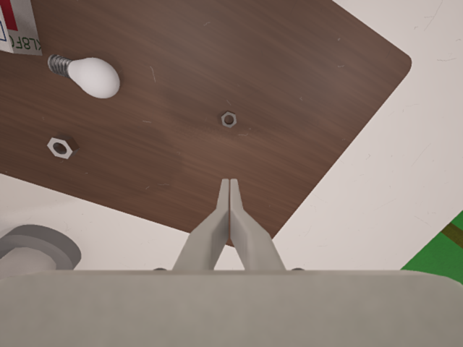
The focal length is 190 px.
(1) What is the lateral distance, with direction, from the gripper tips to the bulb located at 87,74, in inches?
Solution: Left 4.0in.
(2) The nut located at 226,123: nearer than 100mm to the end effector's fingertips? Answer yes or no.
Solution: Yes.
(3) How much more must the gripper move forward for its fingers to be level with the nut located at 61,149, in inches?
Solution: ~3.1in.
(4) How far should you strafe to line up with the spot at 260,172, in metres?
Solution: Right 0.033m.
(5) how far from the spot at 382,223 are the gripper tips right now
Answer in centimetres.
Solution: ~23.8cm.
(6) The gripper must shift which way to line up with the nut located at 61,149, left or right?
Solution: Left.
